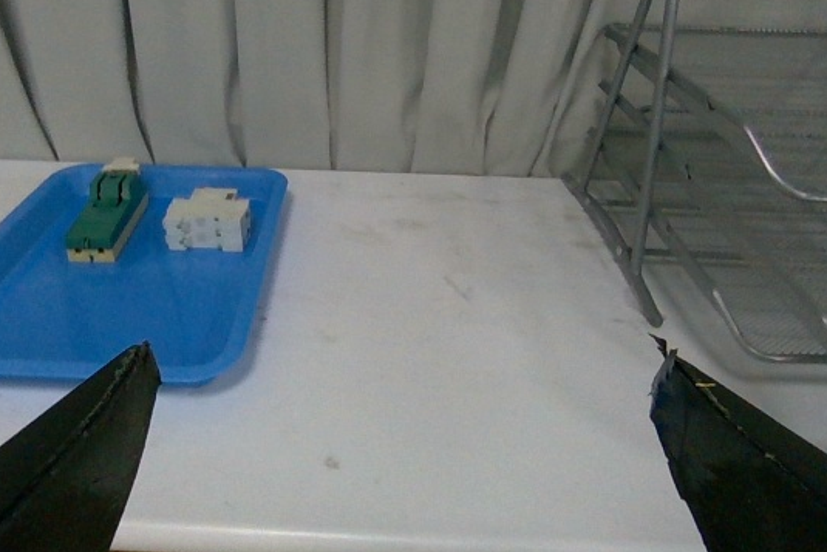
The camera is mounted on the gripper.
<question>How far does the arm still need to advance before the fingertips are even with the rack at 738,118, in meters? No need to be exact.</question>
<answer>0.33 meters forward.</answer>
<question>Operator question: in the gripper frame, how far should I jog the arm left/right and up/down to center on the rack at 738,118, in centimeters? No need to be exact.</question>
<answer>It's 27 centimeters to the right and 8 centimeters down.</answer>
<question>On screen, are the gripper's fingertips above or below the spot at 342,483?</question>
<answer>The gripper's fingertips appear above the spot at 342,483 in the photo.</answer>
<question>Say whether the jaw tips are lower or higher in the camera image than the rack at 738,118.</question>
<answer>In the camera image, the jaw tips appear lower than the rack at 738,118.</answer>
